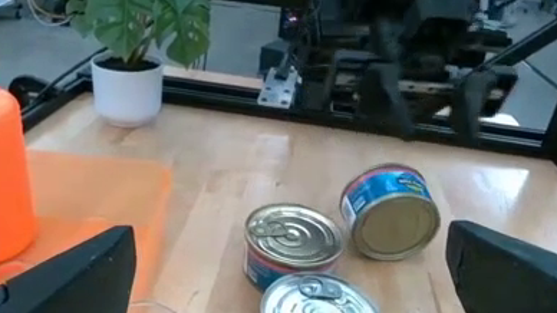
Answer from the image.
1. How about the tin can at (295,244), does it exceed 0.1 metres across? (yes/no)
No
